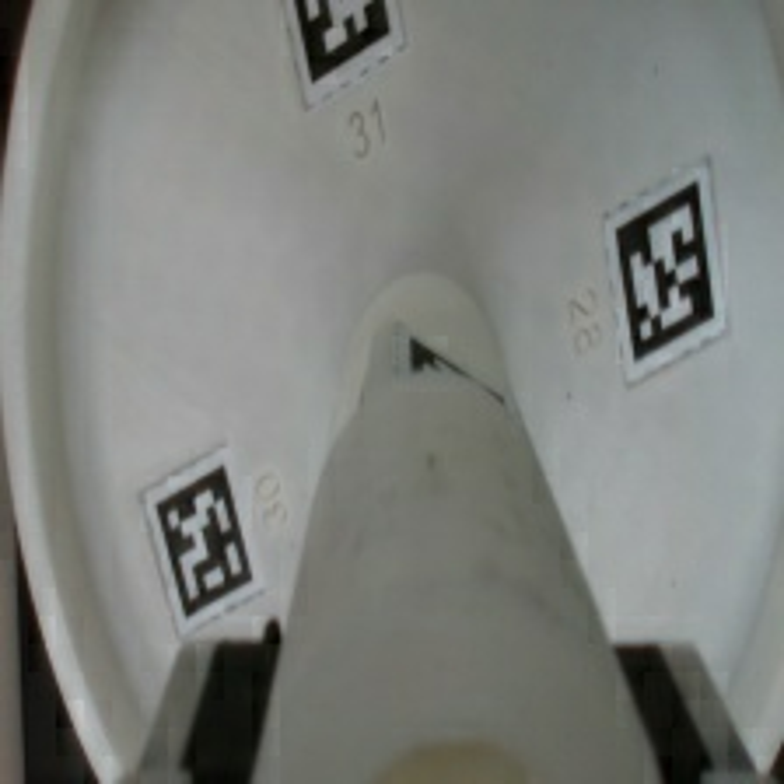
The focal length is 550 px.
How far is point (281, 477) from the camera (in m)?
0.148
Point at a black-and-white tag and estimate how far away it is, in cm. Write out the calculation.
Location: (663, 246)
Endpoints: (614, 280), (718, 266)
Span in the image = √((718 - 614)² + (280 - 266)²) = 105 px
True span ≈ 2.5 cm
Depth = focal length · true span / span in the image = 550 · 2.5 / 105 = 13.1 cm
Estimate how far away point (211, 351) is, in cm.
14.4
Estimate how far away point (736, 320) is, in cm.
13.8
